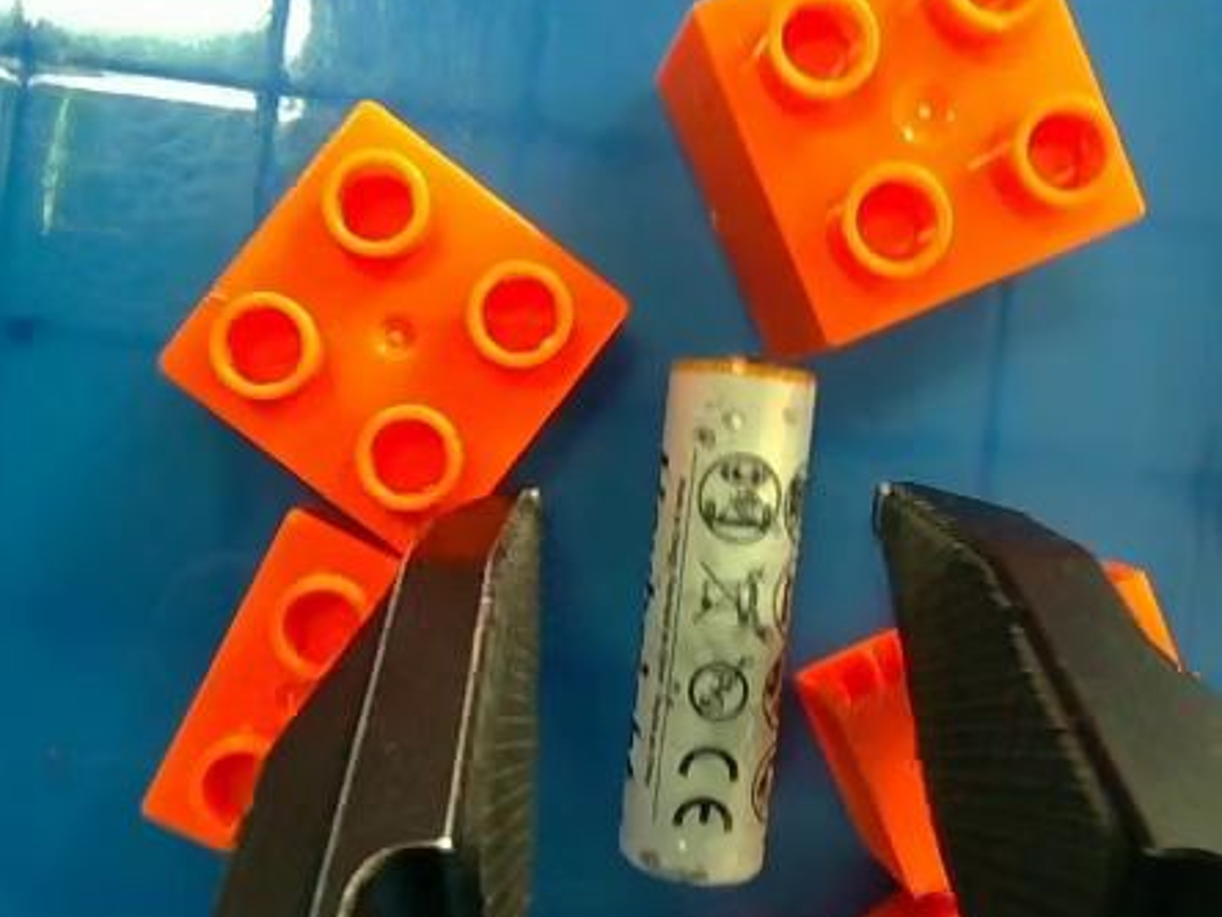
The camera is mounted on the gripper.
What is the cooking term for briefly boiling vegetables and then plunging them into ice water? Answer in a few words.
Blanching
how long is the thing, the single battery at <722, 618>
4.9 cm.
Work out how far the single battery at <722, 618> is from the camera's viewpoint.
10.2 cm.
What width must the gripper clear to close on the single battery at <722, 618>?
1.3 cm.
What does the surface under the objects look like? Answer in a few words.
Blue and shiny
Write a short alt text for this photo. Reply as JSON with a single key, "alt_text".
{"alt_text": "A whitish cylindrical battery between two dark gripper jaws, with orange toy bricks around it"}
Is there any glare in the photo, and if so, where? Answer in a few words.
Yes, at the top left
